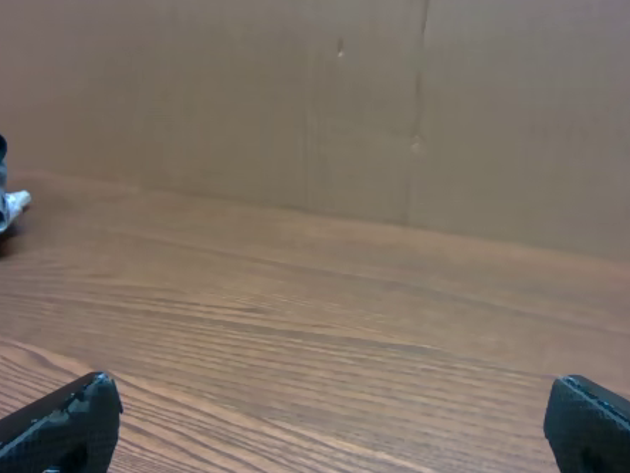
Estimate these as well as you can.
<question>Find which of point 90,128 and point 512,243 lies farther from the camera.</question>
<answer>point 90,128</answer>
